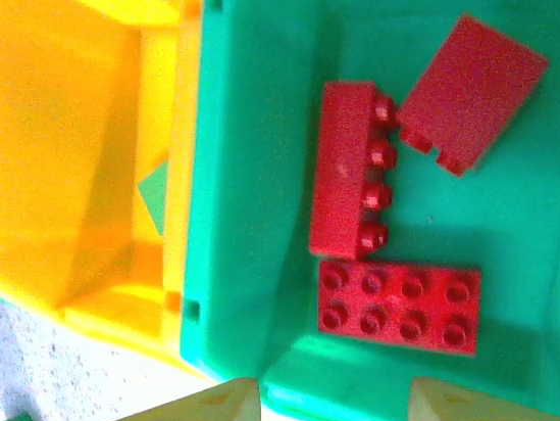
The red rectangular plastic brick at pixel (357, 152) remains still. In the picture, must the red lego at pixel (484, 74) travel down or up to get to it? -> down
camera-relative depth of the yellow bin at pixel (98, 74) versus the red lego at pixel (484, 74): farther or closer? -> farther
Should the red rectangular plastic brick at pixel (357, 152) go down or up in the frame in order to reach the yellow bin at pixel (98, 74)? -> up
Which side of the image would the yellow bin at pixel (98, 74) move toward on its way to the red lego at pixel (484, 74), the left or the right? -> right
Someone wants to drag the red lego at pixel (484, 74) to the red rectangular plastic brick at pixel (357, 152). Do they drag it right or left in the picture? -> left
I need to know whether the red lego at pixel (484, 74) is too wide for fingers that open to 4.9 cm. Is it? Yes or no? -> no
